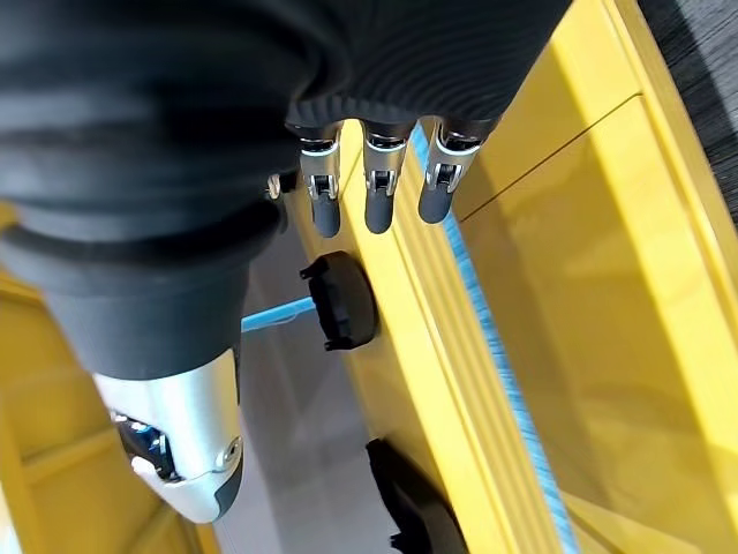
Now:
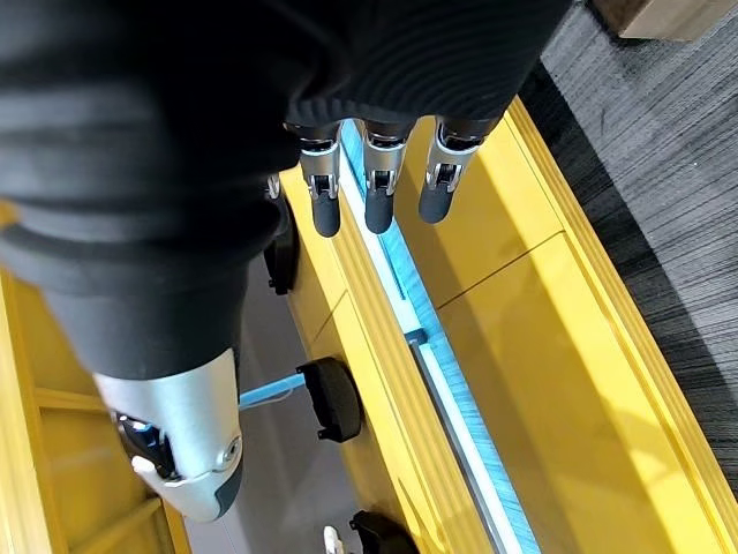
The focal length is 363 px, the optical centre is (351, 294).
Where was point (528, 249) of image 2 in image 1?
[589, 126]
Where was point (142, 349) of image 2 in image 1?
on the gripper
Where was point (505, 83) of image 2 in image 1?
on the gripper
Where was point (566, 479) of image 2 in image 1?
[596, 402]
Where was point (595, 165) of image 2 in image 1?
[674, 24]
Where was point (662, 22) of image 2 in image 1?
out of view
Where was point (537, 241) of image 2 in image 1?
[603, 113]
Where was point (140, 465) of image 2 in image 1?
on the gripper
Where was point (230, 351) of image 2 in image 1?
on the gripper
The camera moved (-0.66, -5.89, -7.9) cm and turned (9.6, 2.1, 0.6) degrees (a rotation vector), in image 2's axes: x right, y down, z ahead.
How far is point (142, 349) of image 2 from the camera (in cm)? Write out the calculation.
Same point in image 1: it moves with the camera, so can't triangulate
Depth ≈ 6.1 cm
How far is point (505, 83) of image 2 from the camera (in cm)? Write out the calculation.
Same point in image 1: it moves with the camera, so can't triangulate
Depth ≈ 8.0 cm
